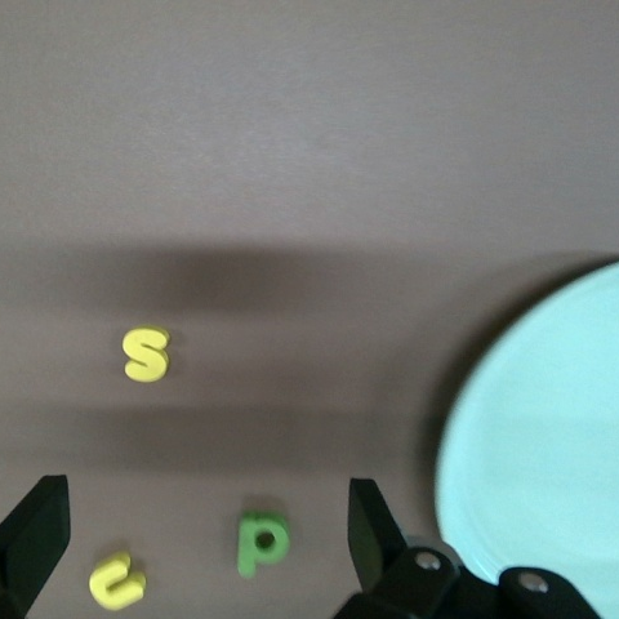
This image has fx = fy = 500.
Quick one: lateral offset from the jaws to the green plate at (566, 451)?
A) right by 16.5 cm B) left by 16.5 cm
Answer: A
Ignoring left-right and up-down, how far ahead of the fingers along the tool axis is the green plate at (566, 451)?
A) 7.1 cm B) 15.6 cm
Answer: A
